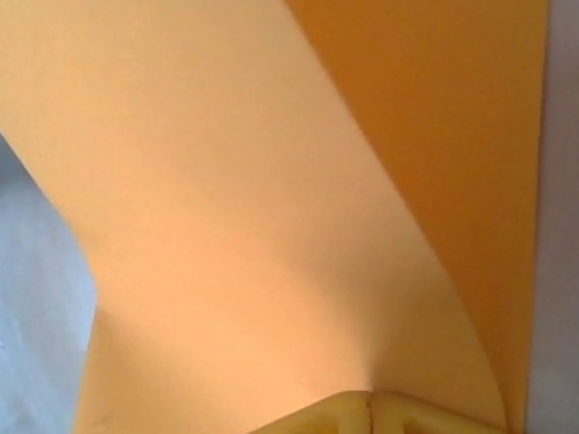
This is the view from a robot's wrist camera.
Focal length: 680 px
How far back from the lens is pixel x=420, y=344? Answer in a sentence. Relative to the camera, pixel x=420, y=344 sits at a depth of 0.084 m.
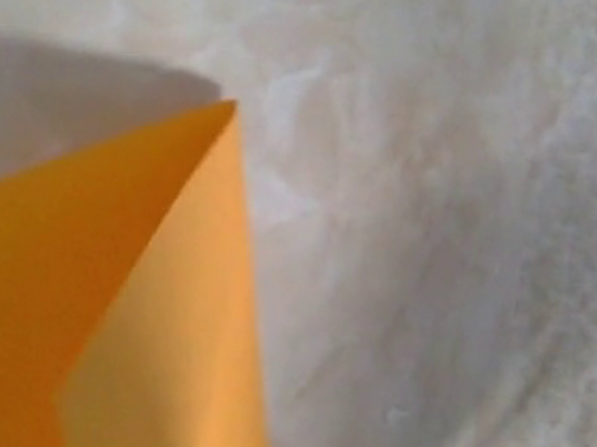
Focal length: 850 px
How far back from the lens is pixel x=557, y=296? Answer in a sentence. Relative to the camera, pixel x=557, y=296 sits at a depth of 0.380 m.
